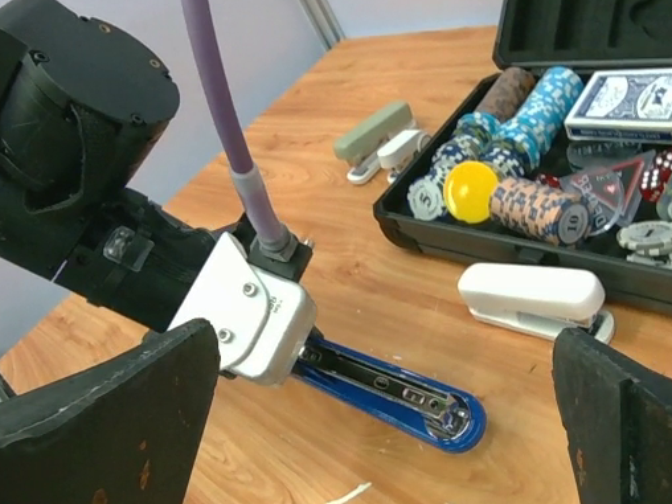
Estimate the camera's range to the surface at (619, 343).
The surface at (619, 343) sits about 33.9 cm away.
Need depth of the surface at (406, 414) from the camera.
32.4 cm from the camera.
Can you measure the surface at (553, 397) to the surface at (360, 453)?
I get 13.4 cm.
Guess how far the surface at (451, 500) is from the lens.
About 32.6 cm.
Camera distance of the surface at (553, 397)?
Around 33.8 cm.
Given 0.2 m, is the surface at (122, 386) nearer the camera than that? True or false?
true
